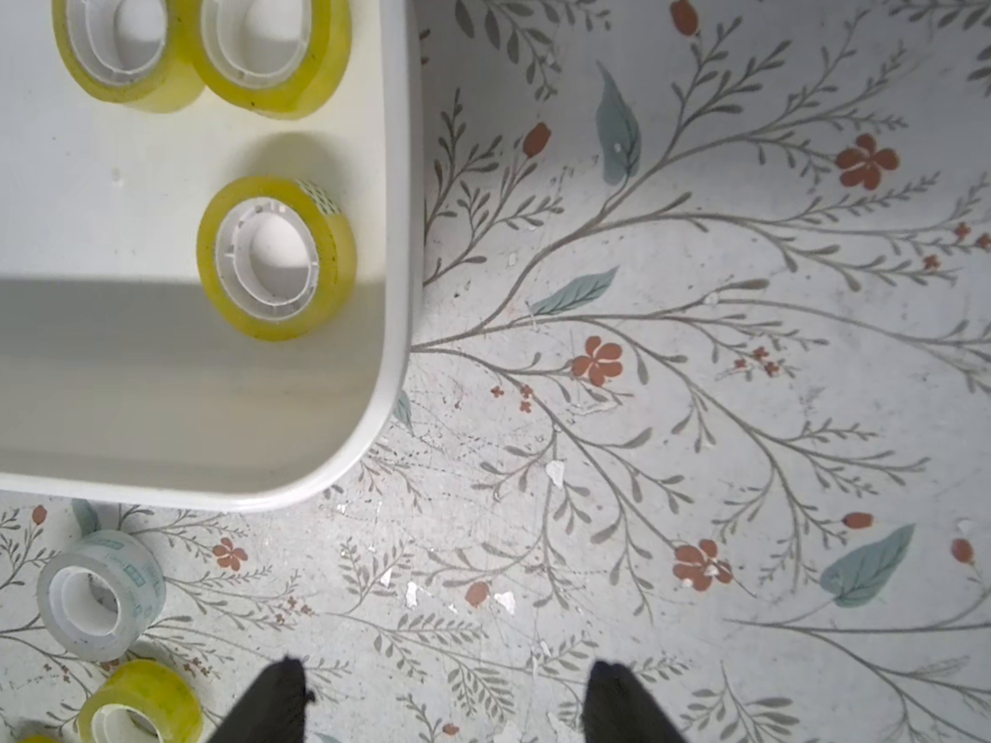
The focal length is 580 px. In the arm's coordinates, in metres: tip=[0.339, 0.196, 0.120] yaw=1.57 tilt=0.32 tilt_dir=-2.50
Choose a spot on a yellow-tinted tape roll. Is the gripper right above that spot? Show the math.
Yellow-tinted tape roll: at (142, 715)
Going straight down, the gripper lands at: (521, 451)
Offset right in the image ≈ -0.161 m
Offset up in the image ≈ -0.123 m
Image right, in the arm's axes = (cos(yaw), sin(yaw)) = (cos(1.57), sin(1.57)) = (0.001, 1.000)
Image up, in the arm's axes = (-sin(yaw), cos(yaw)) = (-1.000, 0.001)
Move = offset right · image right + offset up · image up = -0.161 · (0.001, 1.000) + (-0.123) · (-1.000, 0.001) = (0.123, -0.161) m
Goal = tip + move = (0.339, 0.196) + (0.123, -0.161) = (0.462, 0.035) m
Distance to move = √(0.123² + (-0.161)²) = 0.203 m
Lined up (within 0.02 m)? 0.203 ≥ 0.02, so no
